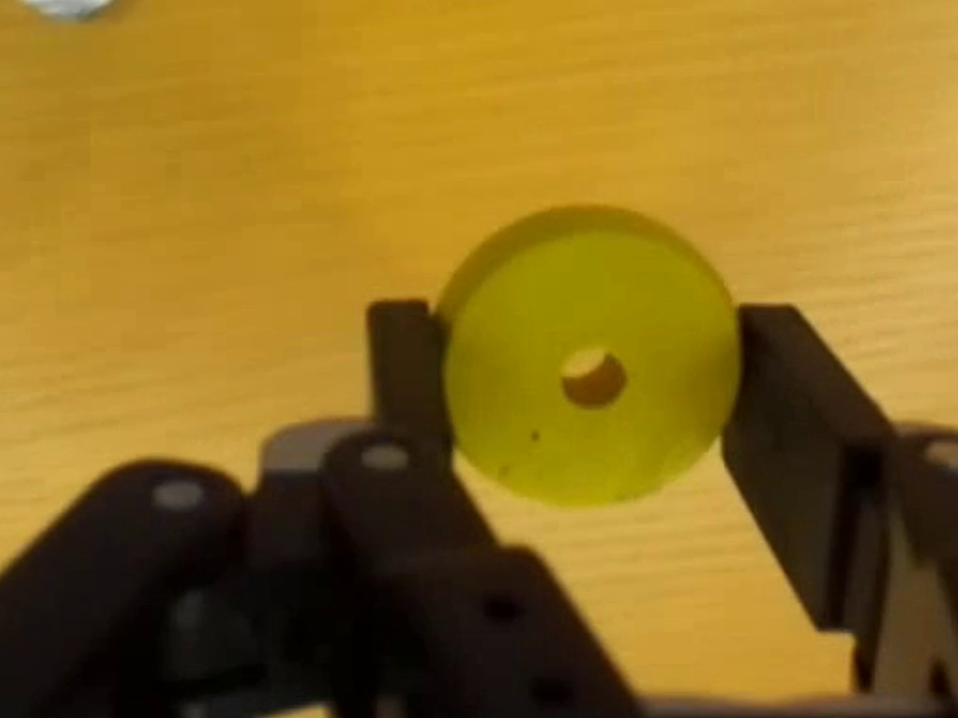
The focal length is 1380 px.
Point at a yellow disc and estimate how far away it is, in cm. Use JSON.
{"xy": [587, 306], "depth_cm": 16.3}
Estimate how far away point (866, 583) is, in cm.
13.0
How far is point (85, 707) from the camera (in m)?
0.095
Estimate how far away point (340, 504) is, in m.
0.119
